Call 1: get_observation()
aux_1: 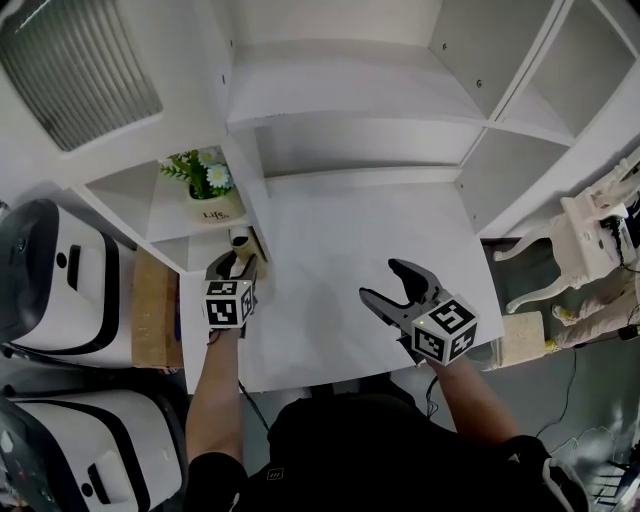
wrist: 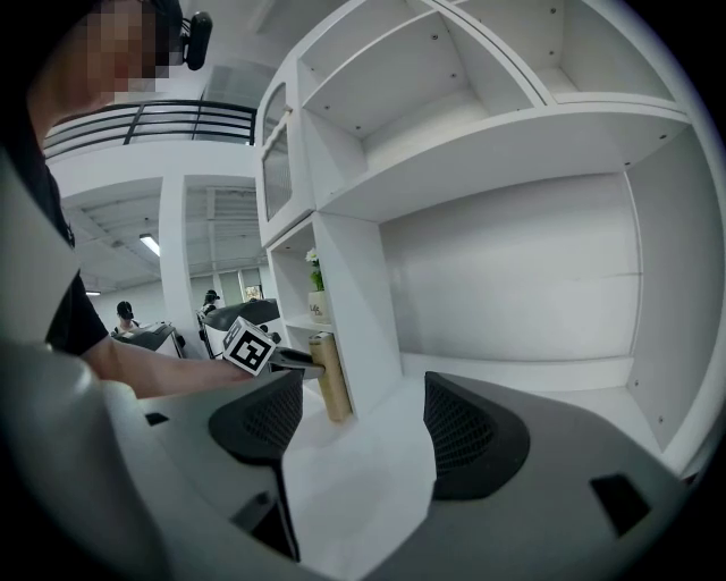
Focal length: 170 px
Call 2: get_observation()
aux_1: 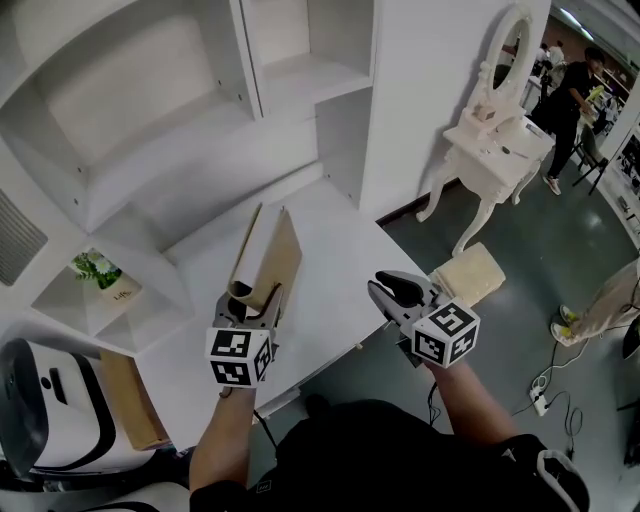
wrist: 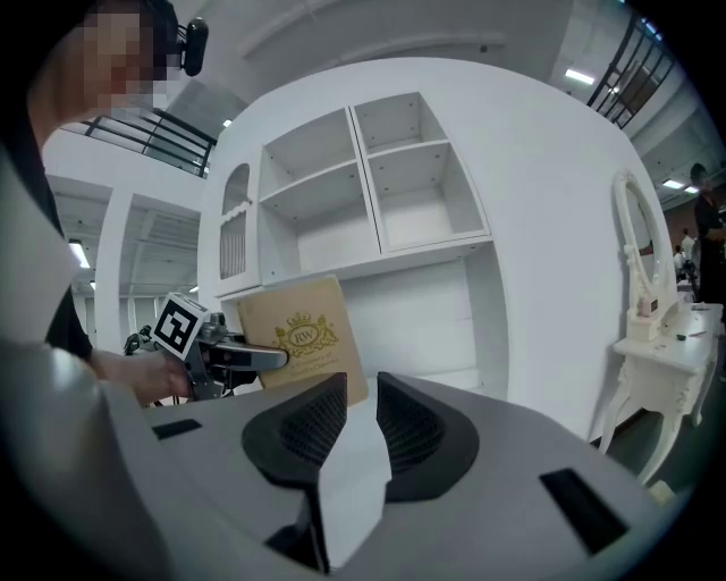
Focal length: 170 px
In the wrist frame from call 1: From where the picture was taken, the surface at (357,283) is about 409 mm away.
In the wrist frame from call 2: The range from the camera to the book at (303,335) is 241 mm.
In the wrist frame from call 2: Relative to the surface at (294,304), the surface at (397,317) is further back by 437 mm.
